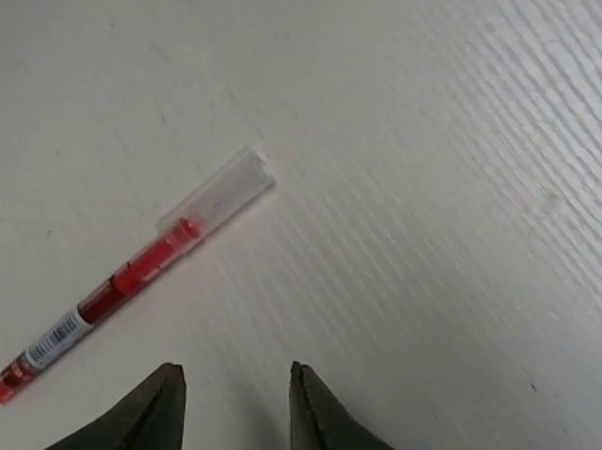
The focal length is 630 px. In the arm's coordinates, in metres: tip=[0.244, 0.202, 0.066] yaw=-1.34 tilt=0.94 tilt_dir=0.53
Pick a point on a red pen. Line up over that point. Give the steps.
Red pen: pixel (126, 278)
Spot straight below the gripper: (308, 362)
Error right in the picture: about -0.064 m
Error up in the picture: about 0.026 m
Picture right, in the arm's axes = (cos(yaw), sin(yaw)) = (cos(-1.34), sin(-1.34)) = (0.229, -0.973)
Picture up, in the arm's axes = (-sin(yaw), cos(yaw)) = (0.973, 0.229)
Move = error right * picture right + error up * picture up = -0.064 * (0.229, -0.973) + 0.026 * (0.973, 0.229) = (0.011, 0.068) m
New position = tip + move = (0.244, 0.202) + (0.011, 0.068) = (0.255, 0.270) m
Length of the move = sqrt(0.011^2 + 0.068^2) = 0.069 m
Lined up before moving (within 0.02 m)? 0.069 >= 0.02, so no
